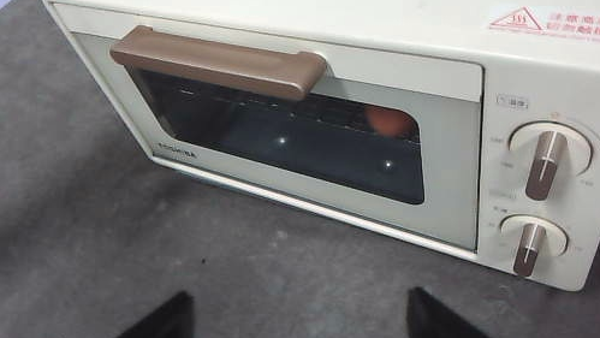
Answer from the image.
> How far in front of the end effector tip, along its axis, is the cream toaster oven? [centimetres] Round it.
15 centimetres.
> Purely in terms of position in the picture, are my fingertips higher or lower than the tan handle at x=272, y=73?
In the picture, the fingertips appear lower than the tan handle at x=272, y=73.
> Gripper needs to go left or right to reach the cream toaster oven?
Should be right.
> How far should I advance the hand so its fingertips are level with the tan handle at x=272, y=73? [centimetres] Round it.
17 centimetres forward.
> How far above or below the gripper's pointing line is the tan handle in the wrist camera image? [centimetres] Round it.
Approximately 2 centimetres up.
